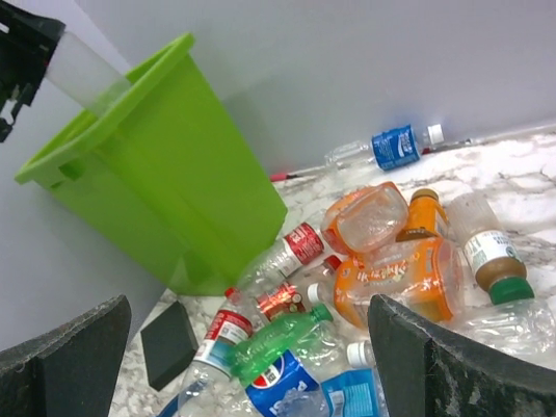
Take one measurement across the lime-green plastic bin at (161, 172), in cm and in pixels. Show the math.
Actual size ~ 33.5 cm
Opposite edges: (107, 111), (240, 271)
Apparent size = sqrt((240 - 107)**2 + (271 - 111)**2) = 208 px
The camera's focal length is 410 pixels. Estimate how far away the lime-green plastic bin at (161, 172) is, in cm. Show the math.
Depth = focal length * actual size / apparent size = 410 * 33.5 / 208 = 66.0 cm
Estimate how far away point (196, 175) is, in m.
0.655
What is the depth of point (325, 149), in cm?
86.5
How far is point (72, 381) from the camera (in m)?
0.106
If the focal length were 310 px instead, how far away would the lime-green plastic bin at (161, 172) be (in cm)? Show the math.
Depth = focal length * actual size / apparent size = 310 * 33.5 / 208 = 49.9 cm
